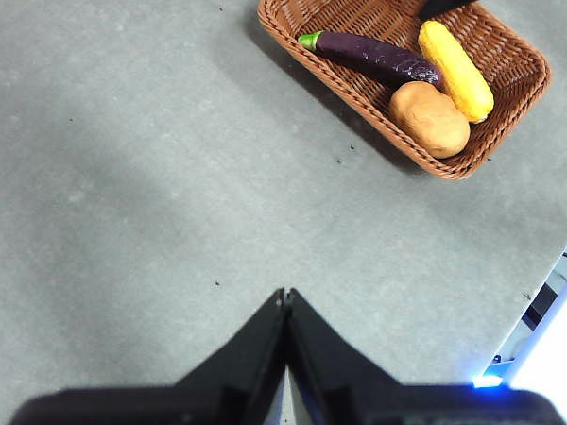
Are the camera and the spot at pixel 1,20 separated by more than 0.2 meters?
yes

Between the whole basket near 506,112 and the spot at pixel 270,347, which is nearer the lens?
the spot at pixel 270,347

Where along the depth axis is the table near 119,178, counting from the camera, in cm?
about 45.8 centimeters

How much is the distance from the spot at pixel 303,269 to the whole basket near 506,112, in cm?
about 27.2 centimeters

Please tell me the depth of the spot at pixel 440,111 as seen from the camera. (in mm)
about 441 millimeters

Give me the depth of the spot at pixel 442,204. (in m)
about 0.485 meters

